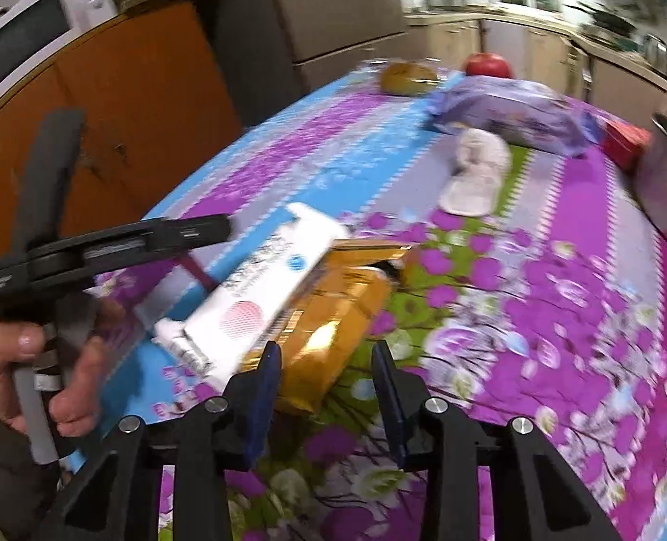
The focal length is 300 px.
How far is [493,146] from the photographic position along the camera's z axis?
0.650 feet

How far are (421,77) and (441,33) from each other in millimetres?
1347

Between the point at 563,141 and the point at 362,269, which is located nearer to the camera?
the point at 362,269

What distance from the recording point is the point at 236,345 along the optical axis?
0.17 meters

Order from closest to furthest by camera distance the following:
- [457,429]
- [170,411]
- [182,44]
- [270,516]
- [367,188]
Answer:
[457,429] < [270,516] < [170,411] < [367,188] < [182,44]

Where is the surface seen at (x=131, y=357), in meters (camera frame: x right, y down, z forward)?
(-0.165, 0.071, 0.196)

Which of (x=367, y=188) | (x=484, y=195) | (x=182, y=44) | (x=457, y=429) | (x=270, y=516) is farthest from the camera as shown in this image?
(x=182, y=44)

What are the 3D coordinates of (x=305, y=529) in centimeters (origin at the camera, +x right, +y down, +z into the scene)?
(-1.3, 12.7, 10.4)

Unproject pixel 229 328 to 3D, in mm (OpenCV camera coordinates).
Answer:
(-62, 35, 168)

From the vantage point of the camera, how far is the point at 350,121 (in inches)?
13.73

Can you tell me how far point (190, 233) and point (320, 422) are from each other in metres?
0.12

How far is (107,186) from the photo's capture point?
575 millimetres

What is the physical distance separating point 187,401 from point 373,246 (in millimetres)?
152

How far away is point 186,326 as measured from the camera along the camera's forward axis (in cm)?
16.4

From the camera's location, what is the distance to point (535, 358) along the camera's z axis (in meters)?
0.13

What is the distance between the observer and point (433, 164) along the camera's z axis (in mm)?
253

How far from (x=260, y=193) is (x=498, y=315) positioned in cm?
23.8

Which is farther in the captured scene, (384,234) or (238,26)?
(238,26)

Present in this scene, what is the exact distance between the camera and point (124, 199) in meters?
0.62

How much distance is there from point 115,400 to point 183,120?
75.2 centimetres

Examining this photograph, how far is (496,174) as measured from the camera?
0.20m

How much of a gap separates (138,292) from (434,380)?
0.26 m

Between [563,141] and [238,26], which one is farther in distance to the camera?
[238,26]
